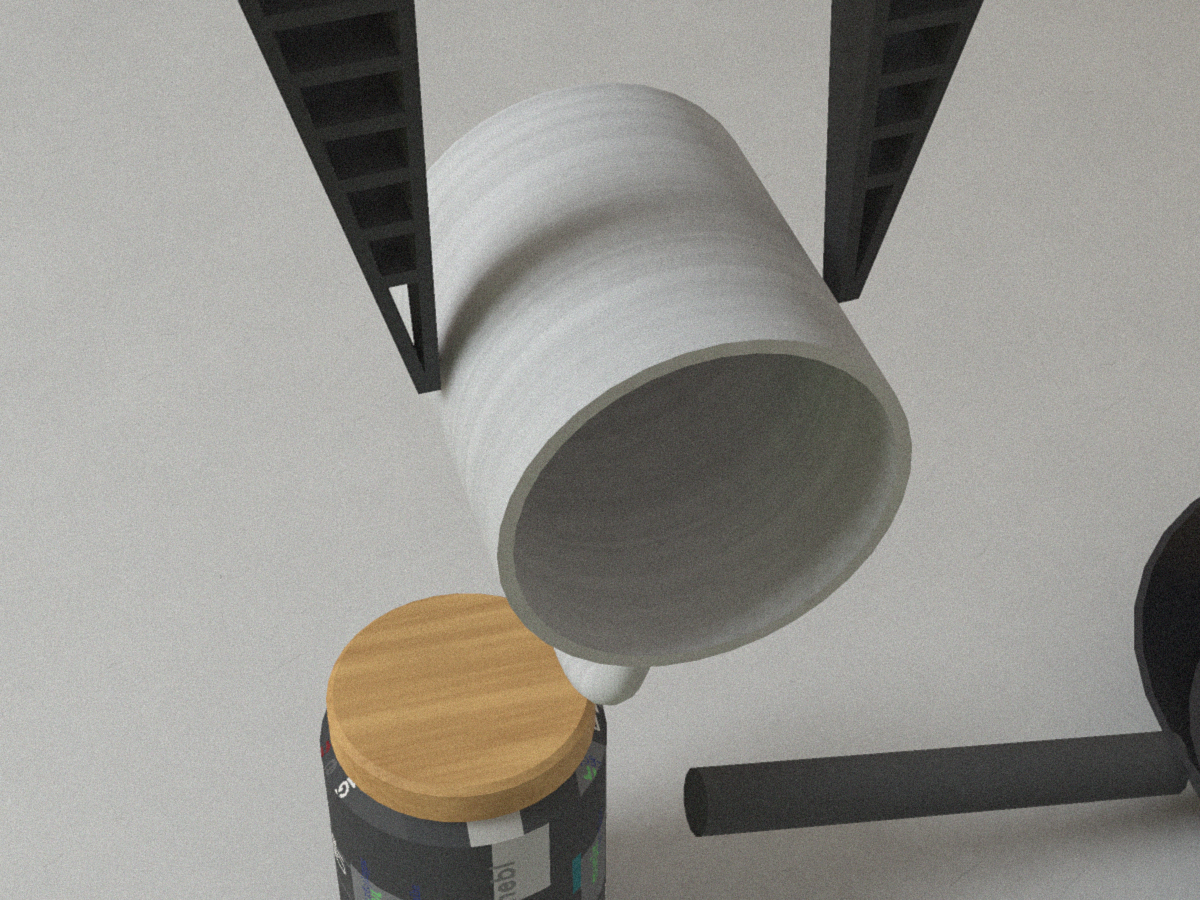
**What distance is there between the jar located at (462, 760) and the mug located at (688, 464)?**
173 millimeters.

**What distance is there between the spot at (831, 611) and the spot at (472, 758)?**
261 millimeters.

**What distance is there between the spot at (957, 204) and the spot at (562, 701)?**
487 millimeters.

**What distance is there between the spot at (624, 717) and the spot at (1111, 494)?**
232 millimeters.

